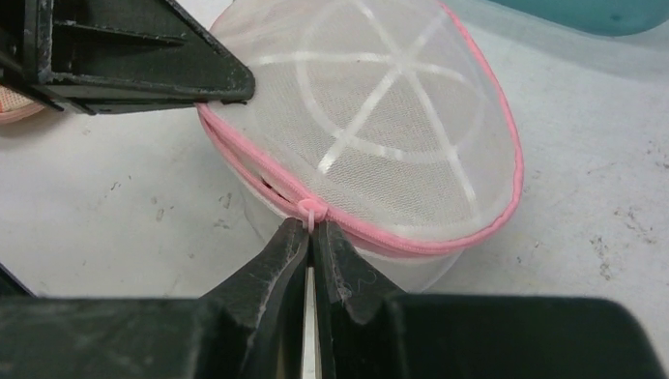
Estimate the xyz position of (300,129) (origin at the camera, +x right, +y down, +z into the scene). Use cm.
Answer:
(-1.4, -2.5, 16.9)

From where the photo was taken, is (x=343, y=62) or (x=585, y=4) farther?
(x=585, y=4)

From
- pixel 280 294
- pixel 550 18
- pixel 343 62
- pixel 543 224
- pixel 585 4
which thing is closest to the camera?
pixel 280 294

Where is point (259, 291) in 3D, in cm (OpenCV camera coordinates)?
(-1.5, 2.0, 8.2)

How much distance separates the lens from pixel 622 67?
33.9cm

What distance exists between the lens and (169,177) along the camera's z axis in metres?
0.368

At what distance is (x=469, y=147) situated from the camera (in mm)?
178

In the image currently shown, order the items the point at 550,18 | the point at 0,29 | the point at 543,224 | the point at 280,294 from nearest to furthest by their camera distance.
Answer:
the point at 280,294 → the point at 0,29 → the point at 543,224 → the point at 550,18

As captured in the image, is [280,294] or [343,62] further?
[343,62]

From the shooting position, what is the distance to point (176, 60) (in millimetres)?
173

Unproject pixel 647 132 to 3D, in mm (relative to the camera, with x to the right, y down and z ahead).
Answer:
(228, -41, 311)

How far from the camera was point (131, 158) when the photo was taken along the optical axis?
1.267 ft

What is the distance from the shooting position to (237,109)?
0.180 m

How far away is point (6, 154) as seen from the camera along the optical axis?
419mm

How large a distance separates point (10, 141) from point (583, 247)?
53.6 cm

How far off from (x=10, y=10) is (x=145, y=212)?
22.5 cm

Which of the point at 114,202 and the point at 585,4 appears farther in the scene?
the point at 114,202

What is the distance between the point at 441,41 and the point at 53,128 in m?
0.411

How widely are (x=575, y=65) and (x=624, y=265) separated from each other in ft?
0.552

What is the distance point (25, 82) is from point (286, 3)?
11.8 centimetres

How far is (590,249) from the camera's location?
0.282m

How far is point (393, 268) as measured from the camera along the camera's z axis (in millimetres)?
171

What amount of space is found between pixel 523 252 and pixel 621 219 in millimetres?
69
